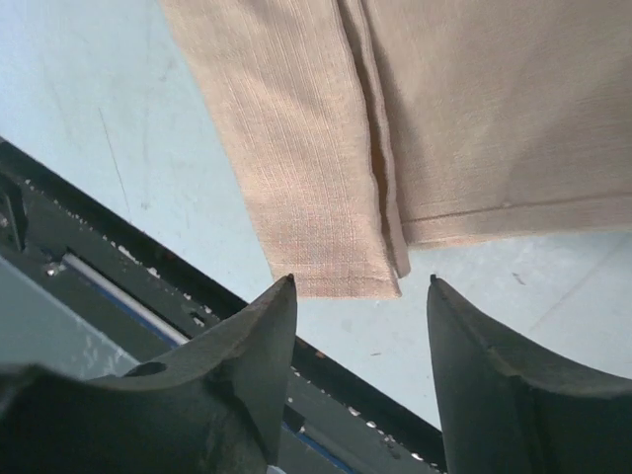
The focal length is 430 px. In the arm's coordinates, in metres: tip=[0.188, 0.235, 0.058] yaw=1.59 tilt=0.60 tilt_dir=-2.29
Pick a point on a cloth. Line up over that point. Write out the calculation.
Cloth: pixel (434, 122)
Spot straight below the gripper: (400, 241)
Gap right in the picture ≈ 0.007 m
Gap up in the picture ≈ 0.048 m
Picture right, in the arm's axes = (cos(yaw), sin(yaw)) = (cos(1.59), sin(1.59)) = (-0.019, 1.000)
Picture up, in the arm's axes = (-sin(yaw), cos(yaw)) = (-1.000, -0.019)
Move = gap right * picture right + gap up * picture up = 0.007 * (-0.019, 1.000) + 0.048 * (-1.000, -0.019) = (-0.048, 0.006) m
New position = tip + move = (0.188, 0.235) + (-0.048, 0.006) = (0.140, 0.241) m
Distance to move = sqrt((-0.048)^2 + 0.006^2) = 0.048 m
Already lined up (within 0.02 m)? 0.048 >= 0.02, so no
